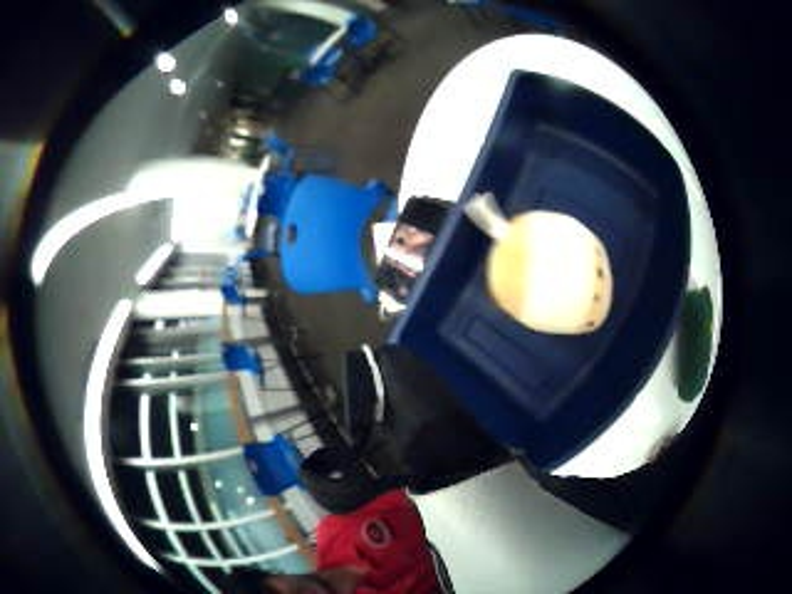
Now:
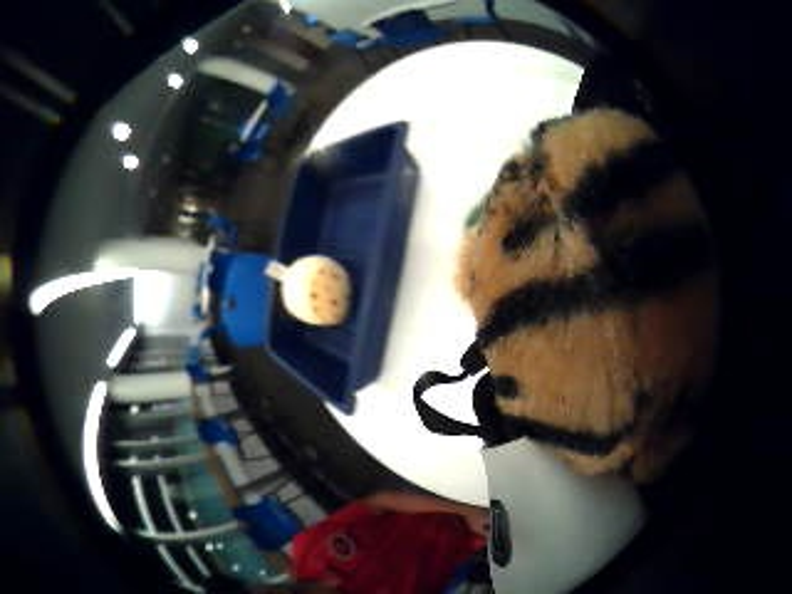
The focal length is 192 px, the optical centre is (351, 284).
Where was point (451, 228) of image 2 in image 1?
out of view
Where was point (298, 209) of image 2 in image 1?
[505, 142]
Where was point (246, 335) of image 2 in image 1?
[309, 282]
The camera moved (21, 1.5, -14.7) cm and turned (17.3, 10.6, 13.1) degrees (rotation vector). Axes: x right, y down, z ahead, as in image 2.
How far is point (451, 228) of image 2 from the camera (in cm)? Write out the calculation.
Same point in image 1: out of view, so can't triangulate
Depth by eye ≈ 24.8 cm
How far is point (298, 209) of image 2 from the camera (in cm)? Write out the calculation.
Same point in image 1: (505, 142)
Lens distortion: too large to triangulate
Depth by eye ≈ 36.1 cm
